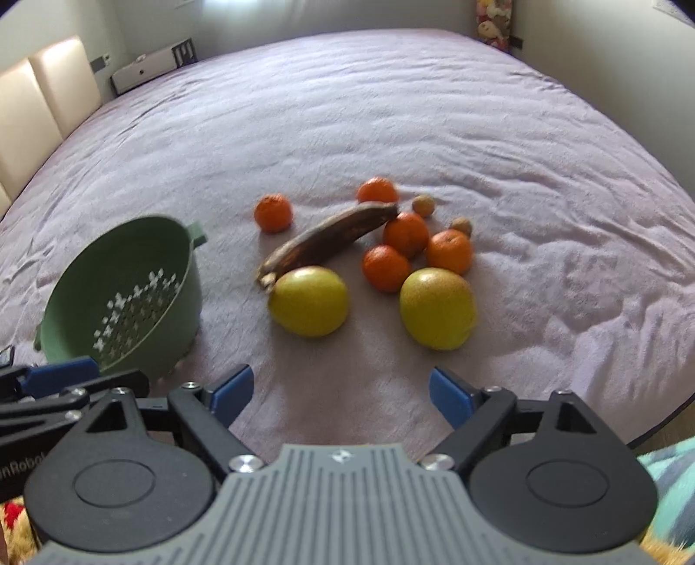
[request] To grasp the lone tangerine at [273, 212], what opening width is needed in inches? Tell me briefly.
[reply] That'd be about 1.8 inches.
